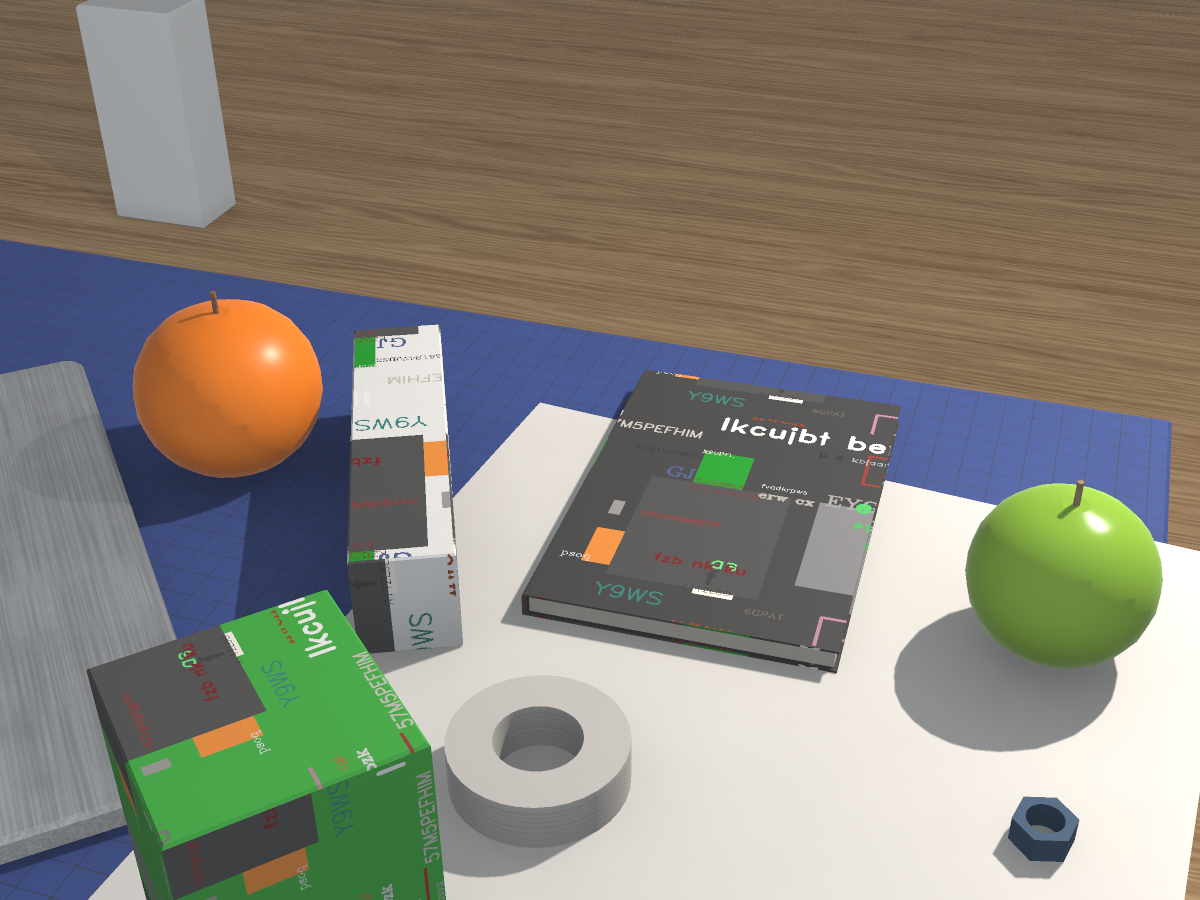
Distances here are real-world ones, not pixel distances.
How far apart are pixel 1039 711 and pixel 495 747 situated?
0.662 feet

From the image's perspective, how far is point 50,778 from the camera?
1.683 ft

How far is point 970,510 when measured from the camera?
66.1 centimetres

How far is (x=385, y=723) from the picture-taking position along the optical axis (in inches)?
15.07

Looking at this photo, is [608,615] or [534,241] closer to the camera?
[608,615]

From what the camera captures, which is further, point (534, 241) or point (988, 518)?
point (534, 241)

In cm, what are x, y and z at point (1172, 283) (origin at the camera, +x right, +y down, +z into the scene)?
(100.0, -29.1, 260.5)

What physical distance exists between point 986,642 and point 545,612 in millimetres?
175

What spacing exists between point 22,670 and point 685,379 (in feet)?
1.101

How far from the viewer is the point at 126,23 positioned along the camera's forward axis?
2644mm

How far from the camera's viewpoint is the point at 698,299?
257.2cm

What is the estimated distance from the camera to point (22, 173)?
3071 mm

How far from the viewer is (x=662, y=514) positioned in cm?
64.2

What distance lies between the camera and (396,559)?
1.839 feet

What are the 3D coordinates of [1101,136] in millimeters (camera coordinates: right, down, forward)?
(1070, -669, 3183)

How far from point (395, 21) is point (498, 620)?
11.635ft

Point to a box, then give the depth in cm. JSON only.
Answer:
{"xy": [401, 494], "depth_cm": 59.5}

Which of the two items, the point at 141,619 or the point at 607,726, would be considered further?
the point at 141,619
